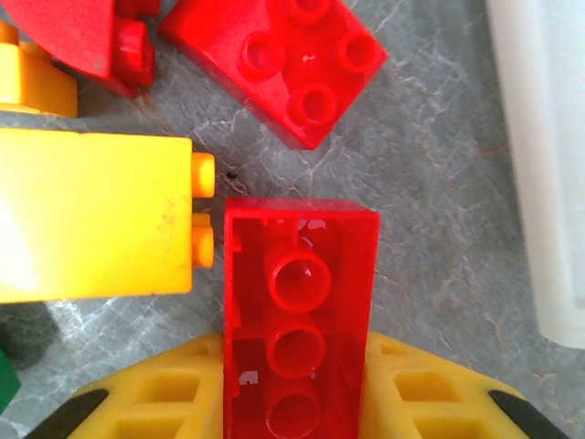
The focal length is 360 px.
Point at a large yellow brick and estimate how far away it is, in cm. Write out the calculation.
Location: (91, 215)
Opposite edges: (107, 133), (107, 297)
Size in pixels = 297 - 133 = 164 px
Physical size ≈ 3.1 cm
Depth = focal length · physical size / size in pixels = 360 · 3.1 / 164 = 6.8 cm
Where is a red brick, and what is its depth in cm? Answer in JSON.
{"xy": [297, 311], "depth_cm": 7.1}
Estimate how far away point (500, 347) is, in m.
0.146
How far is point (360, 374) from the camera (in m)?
0.072
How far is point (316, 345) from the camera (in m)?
0.074
